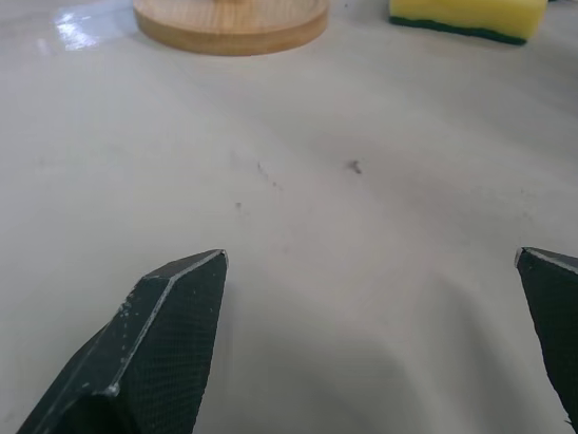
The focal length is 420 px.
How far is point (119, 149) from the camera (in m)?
0.160
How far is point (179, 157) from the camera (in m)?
0.160
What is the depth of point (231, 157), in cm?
16.3
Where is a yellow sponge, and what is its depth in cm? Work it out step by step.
Pixel: (500, 12)
Opposite edges: (390, 13), (543, 13)
Span in pixels = 543 - 390 = 153 px
True span ≈ 9.4 cm
Depth = focal length · true span / span in pixels = 420 · 9.4 / 153 = 25.8 cm
